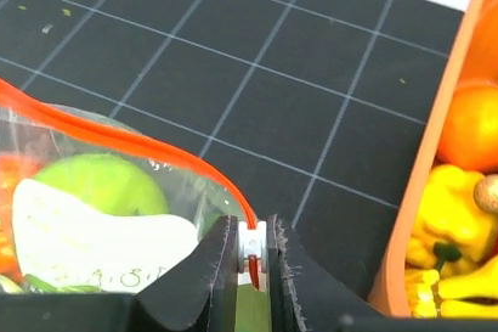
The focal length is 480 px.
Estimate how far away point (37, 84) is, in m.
0.498
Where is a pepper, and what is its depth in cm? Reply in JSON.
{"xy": [454, 235], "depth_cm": 33.4}
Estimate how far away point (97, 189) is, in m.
0.205
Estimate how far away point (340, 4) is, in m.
0.581
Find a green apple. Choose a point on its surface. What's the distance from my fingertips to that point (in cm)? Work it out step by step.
Where the fingertips would meet: at (251, 232), depth ≈ 14.9 cm
Green apple: at (106, 181), depth ≈ 20.4 cm
Forward = object depth − fingertip depth = 20.4 − 14.9 = 5.5 cm
Right of the fingertips ≈ -6.3 cm
Down from the fingertips ≈ -1.5 cm
Total distance = √(forward² + right² + down²) = √(5.5² + (-6.3)² + (-1.5)²) = 8.5 cm
